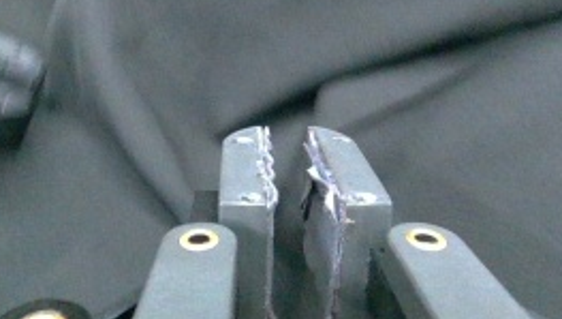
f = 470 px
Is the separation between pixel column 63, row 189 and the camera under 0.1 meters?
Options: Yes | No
No
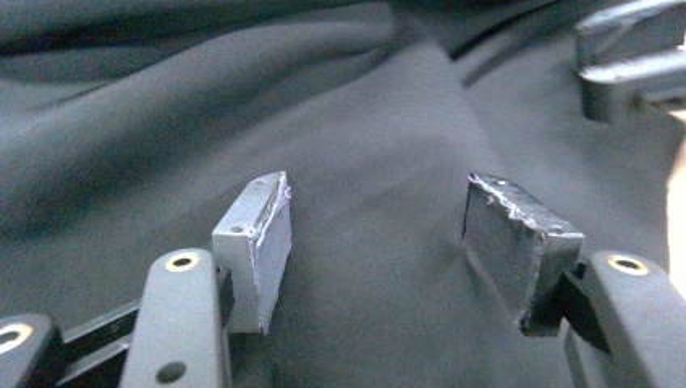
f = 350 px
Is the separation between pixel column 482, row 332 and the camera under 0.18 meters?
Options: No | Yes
Yes
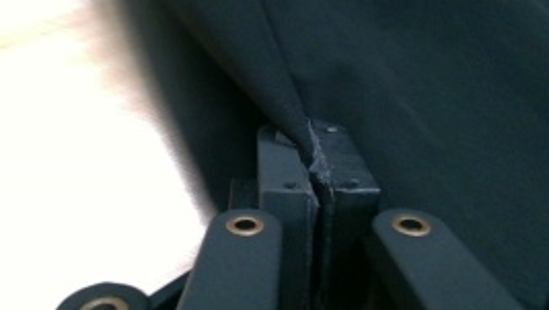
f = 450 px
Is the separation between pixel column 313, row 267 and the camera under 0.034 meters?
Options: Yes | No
No
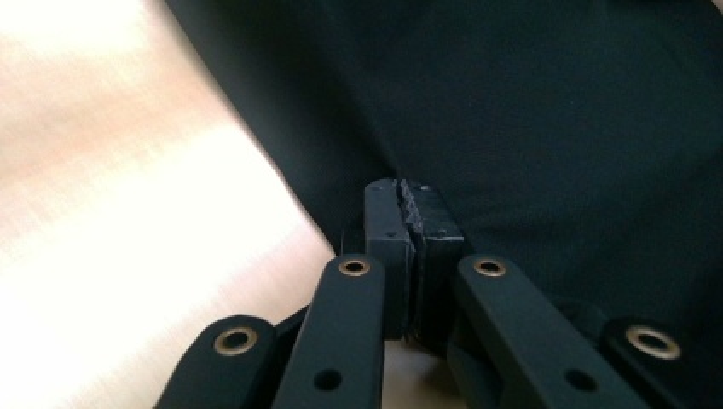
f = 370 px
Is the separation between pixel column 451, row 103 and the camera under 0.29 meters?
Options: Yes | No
Yes
